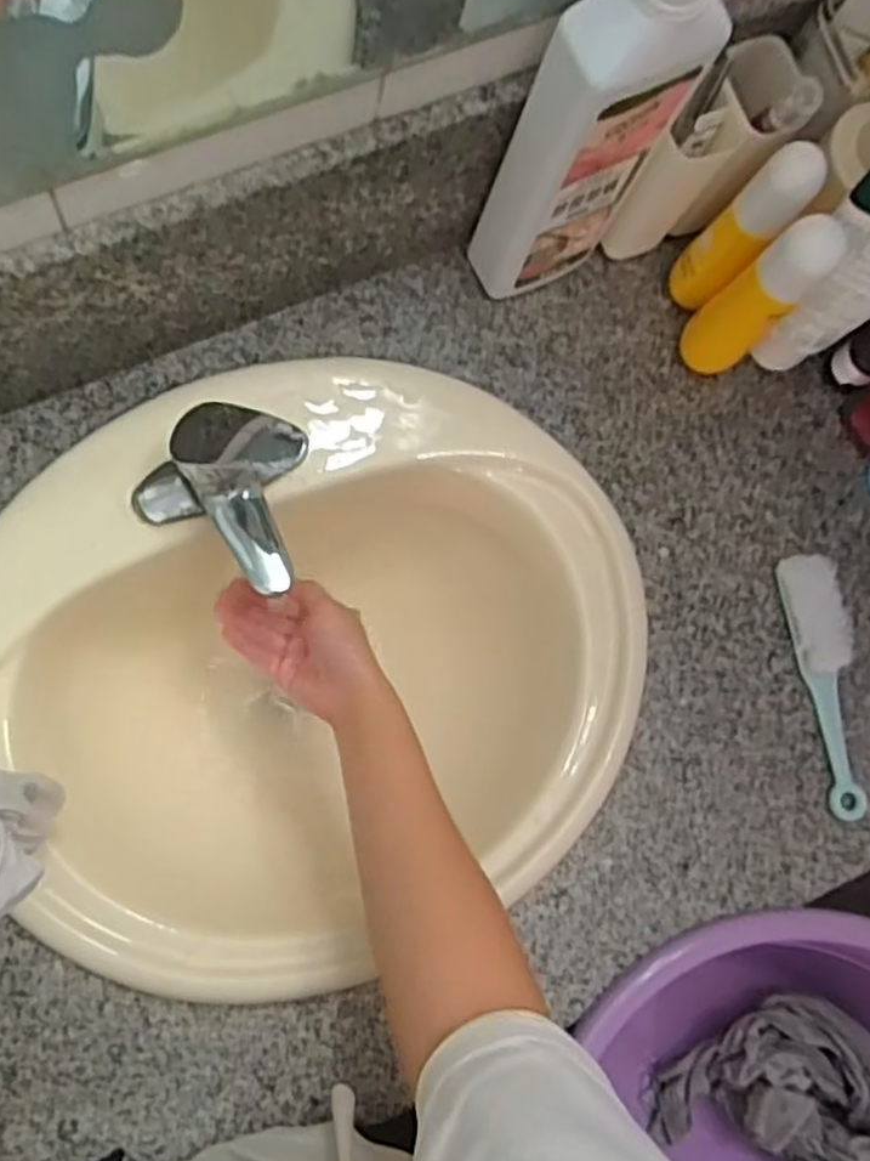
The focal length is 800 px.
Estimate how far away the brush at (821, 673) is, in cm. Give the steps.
Opposite edges: (801, 554), (863, 818)
Actual size parallel to the image plane: about 21.3 cm
Size in the image = sqrt((863 - 801)^2 + (818 - 554)^2) = 271 px
Depth = focal length * actual size / size in the image = 800 * 21.3 / 271 = 62.9 cm
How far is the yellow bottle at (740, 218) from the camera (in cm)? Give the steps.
Opposite edges: (820, 147), (674, 303)
Actual size parallel to the image plane: about 15.6 cm
Size in the image = sqrt((820 - 674)^2 + (303 - 147)^2) = 214 px
Depth = focal length * actual size / size in the image = 800 * 15.6 / 214 = 58.3 cm
